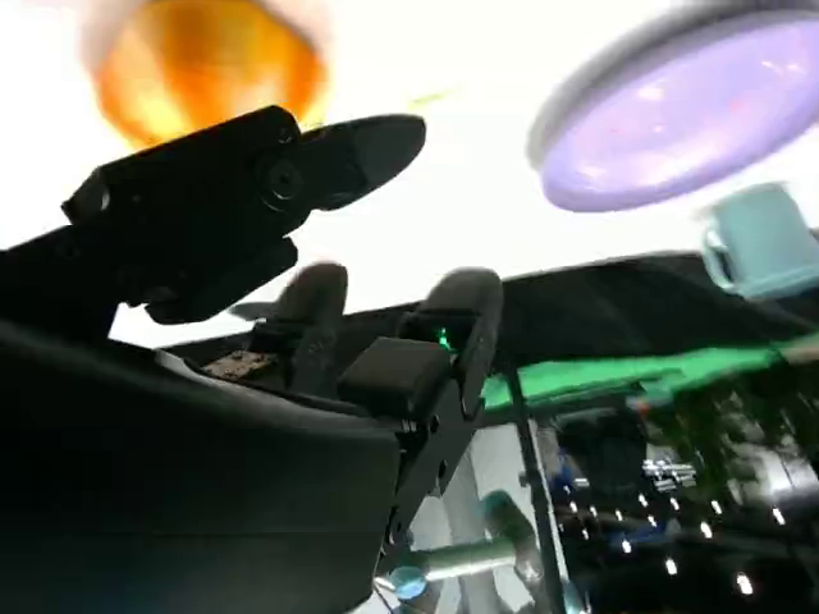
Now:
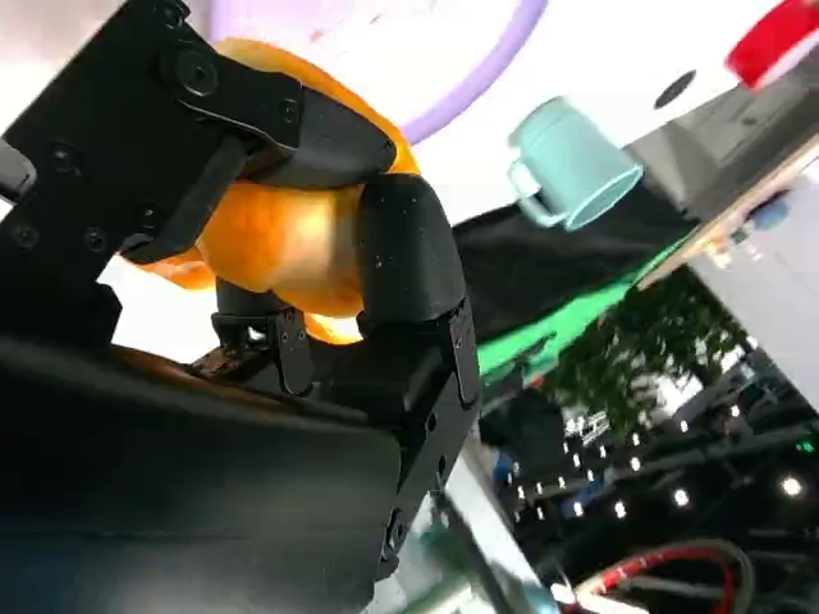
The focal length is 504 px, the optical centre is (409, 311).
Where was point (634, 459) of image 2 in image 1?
[703, 524]
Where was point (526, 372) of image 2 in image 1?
[636, 396]
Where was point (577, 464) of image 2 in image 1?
[644, 504]
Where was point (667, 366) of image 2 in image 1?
[781, 444]
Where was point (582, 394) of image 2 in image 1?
[675, 436]
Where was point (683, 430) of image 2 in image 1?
[776, 518]
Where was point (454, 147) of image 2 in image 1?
[670, 203]
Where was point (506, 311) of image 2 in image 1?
[645, 336]
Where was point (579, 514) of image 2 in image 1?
[625, 551]
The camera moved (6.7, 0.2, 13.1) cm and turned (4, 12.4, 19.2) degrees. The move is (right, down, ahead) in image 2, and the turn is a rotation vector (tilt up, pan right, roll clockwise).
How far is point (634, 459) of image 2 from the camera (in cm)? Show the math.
Match in image 1: (703, 524)
Lens distortion: small
Without the rotation = (703, 524) rotated by (-4, -12.4, -19.2) degrees = (631, 457)
Shift in x = 631 - 634 = -3 px, too small to triangulate
Estimated depth ≈ 454.9 cm
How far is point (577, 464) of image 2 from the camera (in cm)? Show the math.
Match in image 1: (644, 504)
Lens distortion: small
Without the rotation = (644, 504) rotated by (-4, -12.4, -19.2) degrees = (578, 460)
Shift in y = 460 - 464 = -4 px, too small to triangulate
Estimated depth ≈ 474.6 cm
